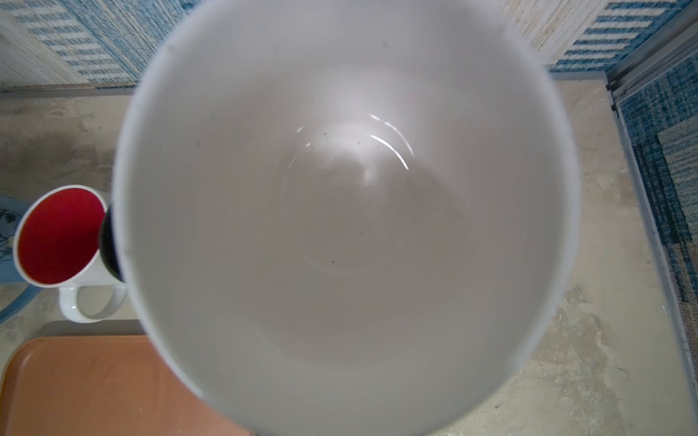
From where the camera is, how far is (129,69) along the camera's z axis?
0.341 metres

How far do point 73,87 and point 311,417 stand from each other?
1.787 ft

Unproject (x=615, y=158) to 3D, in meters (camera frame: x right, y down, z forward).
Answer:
(0.330, -0.065, 0.298)

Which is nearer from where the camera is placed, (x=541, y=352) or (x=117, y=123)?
(x=541, y=352)

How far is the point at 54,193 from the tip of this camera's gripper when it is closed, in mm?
298

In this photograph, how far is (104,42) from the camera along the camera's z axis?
1.004 feet

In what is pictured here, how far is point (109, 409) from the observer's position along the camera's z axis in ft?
0.829

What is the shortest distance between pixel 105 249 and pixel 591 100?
54.8 centimetres

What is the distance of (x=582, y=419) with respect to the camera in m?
0.240

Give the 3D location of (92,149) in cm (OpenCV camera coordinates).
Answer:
(-33.4, -8.1, 32.5)

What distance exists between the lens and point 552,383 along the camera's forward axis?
0.247 m

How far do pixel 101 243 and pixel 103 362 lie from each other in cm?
15.9

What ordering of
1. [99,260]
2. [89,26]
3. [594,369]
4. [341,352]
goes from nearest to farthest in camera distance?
[341,352] < [99,260] < [594,369] < [89,26]

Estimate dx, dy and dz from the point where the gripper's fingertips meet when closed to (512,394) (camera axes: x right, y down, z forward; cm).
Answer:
(16.9, 11.7, 15.1)

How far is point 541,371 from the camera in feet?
0.819

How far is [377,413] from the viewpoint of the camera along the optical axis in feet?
0.200

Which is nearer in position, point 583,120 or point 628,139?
point 583,120

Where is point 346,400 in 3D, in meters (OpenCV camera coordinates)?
(0.000, 0.046, 0.065)

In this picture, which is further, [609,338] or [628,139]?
[628,139]

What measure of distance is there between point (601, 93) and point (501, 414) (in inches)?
15.12

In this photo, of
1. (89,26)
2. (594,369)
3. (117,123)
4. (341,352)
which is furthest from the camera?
(117,123)

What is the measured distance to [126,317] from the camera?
0.275 meters

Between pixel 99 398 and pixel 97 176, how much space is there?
0.241 m

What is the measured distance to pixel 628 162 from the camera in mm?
297

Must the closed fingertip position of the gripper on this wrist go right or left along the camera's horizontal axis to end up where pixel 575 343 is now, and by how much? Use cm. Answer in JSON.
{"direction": "right", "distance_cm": 24.1}

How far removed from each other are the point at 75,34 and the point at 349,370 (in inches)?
18.33

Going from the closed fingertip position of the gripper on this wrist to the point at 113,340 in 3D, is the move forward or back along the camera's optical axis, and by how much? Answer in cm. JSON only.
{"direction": "forward", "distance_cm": 17.3}
